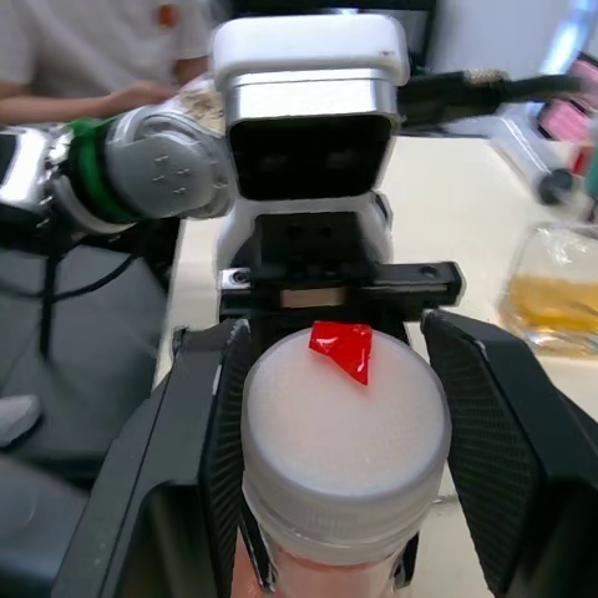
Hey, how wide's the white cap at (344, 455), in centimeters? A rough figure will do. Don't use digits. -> three centimetres
